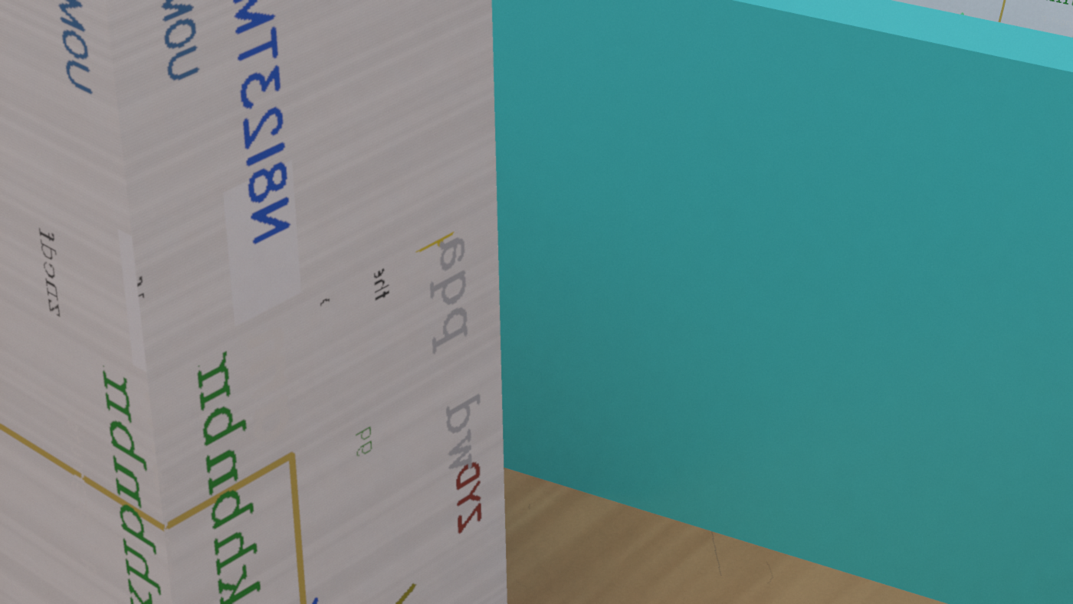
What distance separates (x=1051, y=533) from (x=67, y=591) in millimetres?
238

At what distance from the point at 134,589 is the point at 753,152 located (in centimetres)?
21.3

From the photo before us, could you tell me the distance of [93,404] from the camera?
291 mm

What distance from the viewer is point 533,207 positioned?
51.9 centimetres

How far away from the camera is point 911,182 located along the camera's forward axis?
0.472 metres

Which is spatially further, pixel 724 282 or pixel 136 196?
pixel 724 282

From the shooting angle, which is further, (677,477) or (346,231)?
(677,477)

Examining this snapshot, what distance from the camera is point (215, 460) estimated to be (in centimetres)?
29.3

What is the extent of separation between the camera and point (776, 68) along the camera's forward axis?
0.475m

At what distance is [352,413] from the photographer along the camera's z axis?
30.8cm

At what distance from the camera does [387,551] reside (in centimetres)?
32.2

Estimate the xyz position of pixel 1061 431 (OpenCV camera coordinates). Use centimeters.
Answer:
(9.7, 2.4, 48.2)

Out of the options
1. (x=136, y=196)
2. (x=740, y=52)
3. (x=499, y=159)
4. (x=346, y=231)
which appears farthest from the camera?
(x=499, y=159)

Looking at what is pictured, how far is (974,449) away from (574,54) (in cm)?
10.7

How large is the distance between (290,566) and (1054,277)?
7.97 inches

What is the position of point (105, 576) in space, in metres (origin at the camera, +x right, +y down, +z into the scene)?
(-0.051, 0.032, 0.305)

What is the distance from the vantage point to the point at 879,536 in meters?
0.515

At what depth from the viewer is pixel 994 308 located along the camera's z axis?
476 mm

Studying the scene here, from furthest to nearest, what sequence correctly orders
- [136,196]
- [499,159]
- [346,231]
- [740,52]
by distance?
[499,159], [740,52], [346,231], [136,196]

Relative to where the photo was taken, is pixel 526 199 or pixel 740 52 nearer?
pixel 740 52

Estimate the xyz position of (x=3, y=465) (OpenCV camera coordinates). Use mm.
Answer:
(-64, 20, 312)

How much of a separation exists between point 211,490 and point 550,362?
245 mm
